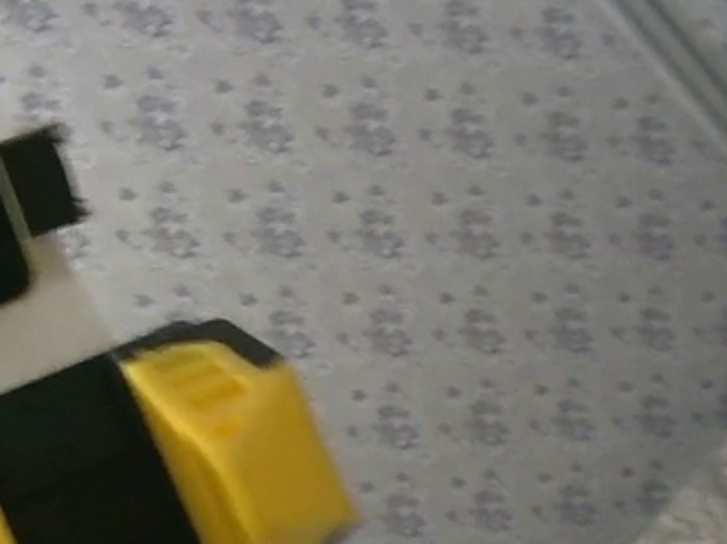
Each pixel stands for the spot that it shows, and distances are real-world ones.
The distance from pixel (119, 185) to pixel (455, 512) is 0.419 meters.
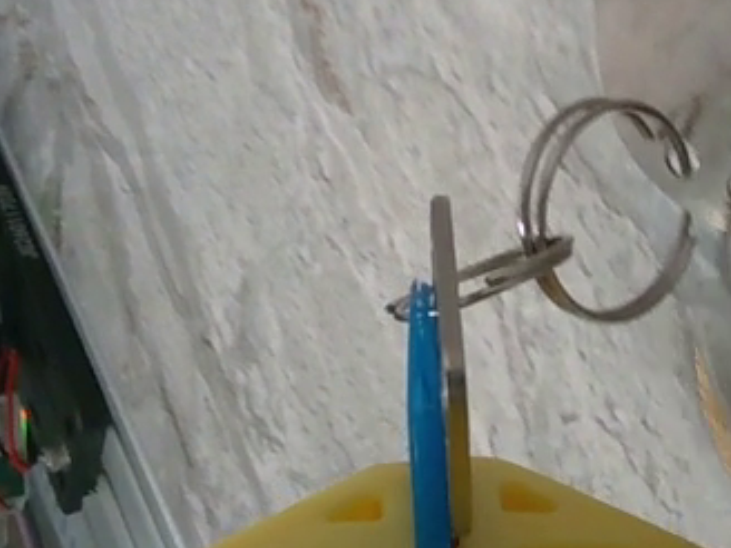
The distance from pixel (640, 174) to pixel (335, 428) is 0.097 meters.
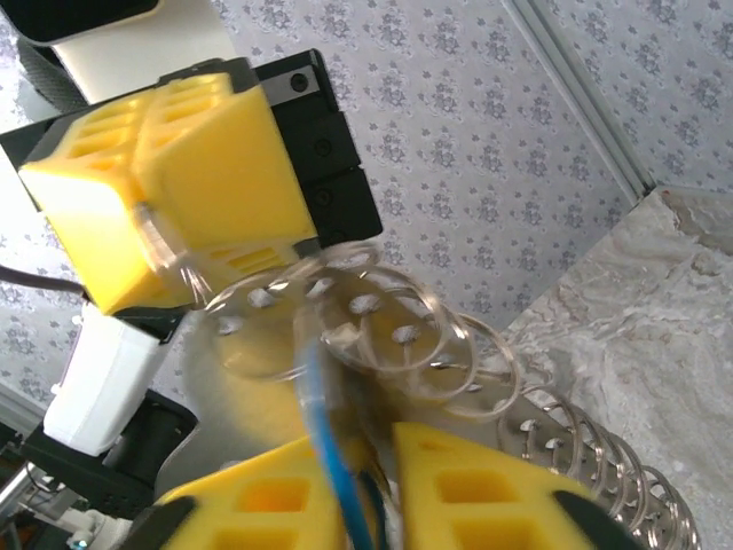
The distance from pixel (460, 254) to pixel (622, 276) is 0.257 meters.
